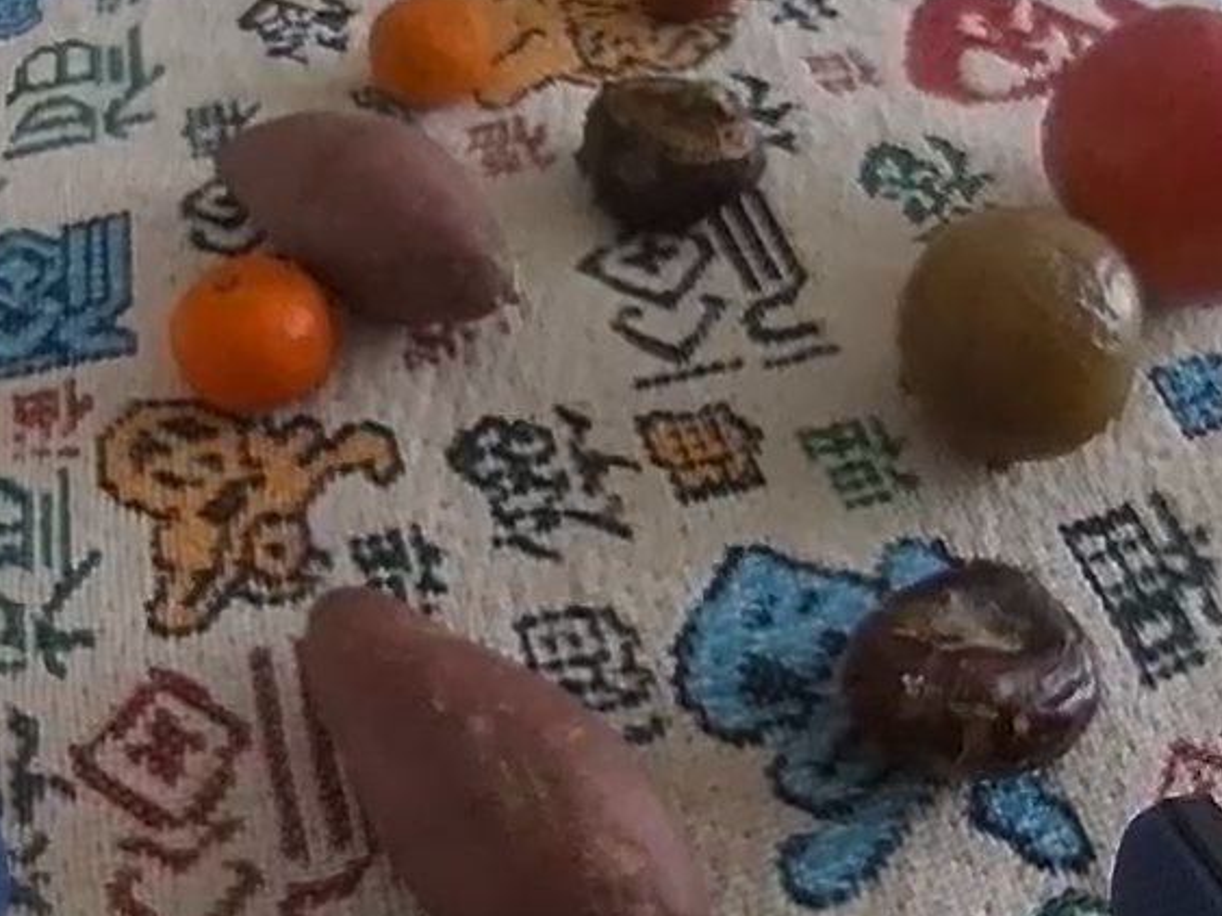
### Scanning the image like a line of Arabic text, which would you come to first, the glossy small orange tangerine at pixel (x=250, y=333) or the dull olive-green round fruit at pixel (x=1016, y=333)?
The dull olive-green round fruit

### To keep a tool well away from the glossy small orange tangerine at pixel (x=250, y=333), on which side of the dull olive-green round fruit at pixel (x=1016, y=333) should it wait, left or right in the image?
Right

